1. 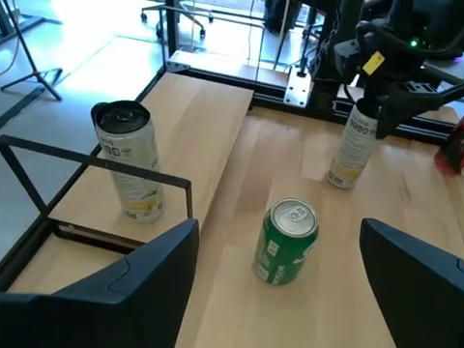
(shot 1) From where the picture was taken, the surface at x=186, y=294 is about 9.4 cm away.
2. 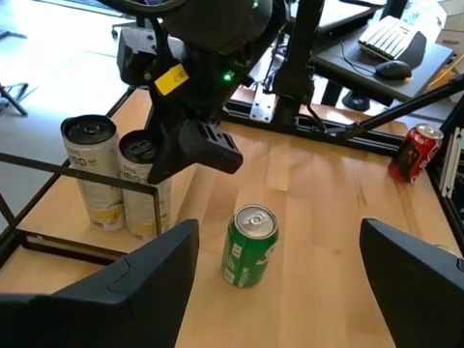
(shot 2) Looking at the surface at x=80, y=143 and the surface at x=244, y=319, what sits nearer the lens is the surface at x=80, y=143.
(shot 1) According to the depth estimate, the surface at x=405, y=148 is 64.7 cm from the camera.
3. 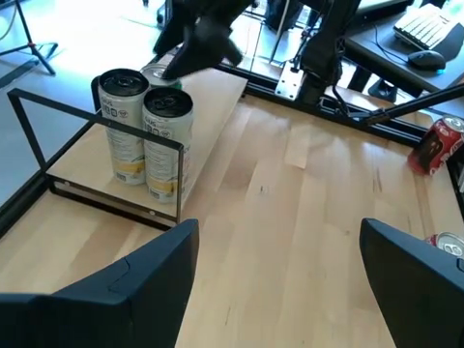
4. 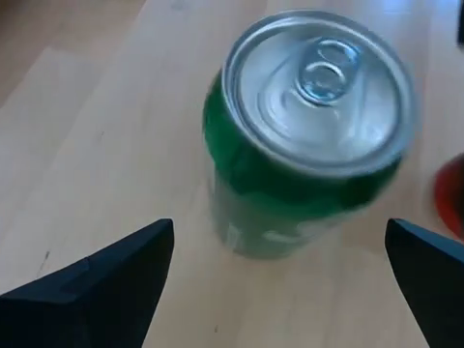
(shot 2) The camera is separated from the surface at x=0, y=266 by 42.8 cm.
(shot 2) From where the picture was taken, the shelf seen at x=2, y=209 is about 39.7 cm away.
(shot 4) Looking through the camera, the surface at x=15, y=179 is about 19.5 cm away.
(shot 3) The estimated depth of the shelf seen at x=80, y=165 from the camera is 46.7 cm.
